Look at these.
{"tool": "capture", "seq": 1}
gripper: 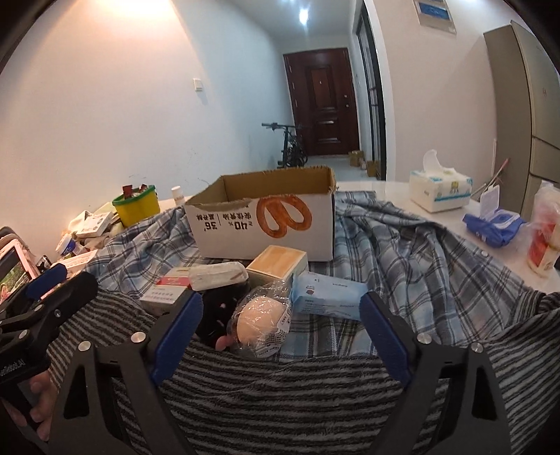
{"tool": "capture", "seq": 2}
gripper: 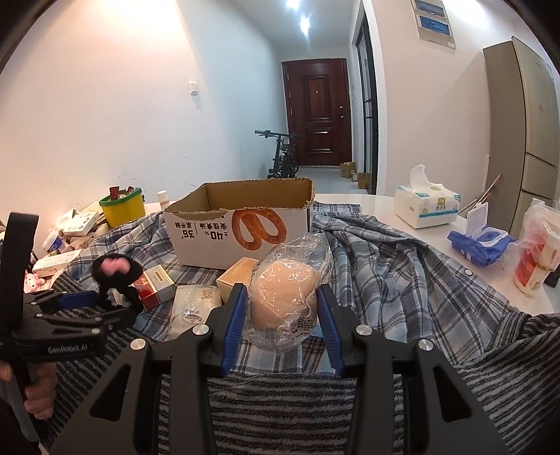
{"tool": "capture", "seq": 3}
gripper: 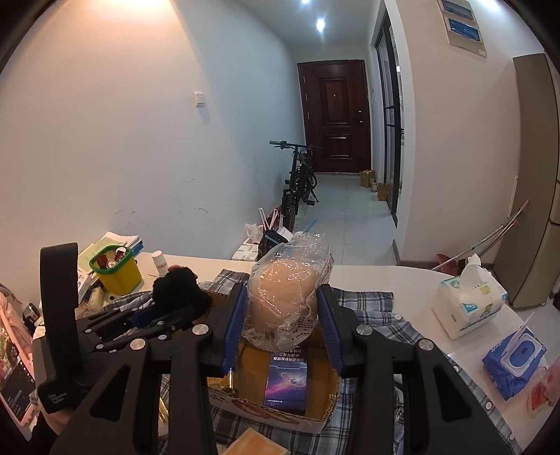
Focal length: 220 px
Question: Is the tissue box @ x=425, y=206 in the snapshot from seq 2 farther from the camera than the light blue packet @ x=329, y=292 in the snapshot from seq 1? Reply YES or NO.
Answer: YES

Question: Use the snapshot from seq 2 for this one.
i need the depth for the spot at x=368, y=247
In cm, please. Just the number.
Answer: 28.8

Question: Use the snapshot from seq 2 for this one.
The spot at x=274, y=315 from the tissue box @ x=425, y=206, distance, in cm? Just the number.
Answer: 37.2

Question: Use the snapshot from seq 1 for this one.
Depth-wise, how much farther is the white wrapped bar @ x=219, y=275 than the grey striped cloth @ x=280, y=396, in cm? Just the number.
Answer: 7.2

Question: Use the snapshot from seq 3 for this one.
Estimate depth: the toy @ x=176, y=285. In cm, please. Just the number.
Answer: 18.7

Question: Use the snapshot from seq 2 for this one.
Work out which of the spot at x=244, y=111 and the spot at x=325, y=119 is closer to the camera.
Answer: spot at x=244, y=111

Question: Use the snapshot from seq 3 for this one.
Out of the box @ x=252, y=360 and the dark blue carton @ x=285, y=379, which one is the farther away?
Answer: box

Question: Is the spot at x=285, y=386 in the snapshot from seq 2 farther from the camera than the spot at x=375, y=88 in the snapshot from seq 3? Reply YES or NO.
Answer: NO

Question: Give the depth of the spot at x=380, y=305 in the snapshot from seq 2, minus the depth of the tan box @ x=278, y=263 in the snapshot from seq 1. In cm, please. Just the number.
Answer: -3.7

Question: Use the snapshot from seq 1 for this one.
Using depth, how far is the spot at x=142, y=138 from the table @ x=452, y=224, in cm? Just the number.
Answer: 117.7

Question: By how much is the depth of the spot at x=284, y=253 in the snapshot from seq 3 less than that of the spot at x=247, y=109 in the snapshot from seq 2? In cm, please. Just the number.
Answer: 186.0

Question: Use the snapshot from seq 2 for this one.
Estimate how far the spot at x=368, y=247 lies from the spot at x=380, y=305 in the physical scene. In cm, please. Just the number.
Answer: 11.3

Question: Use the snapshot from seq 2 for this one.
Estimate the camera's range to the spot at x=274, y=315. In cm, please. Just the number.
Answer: 10.4

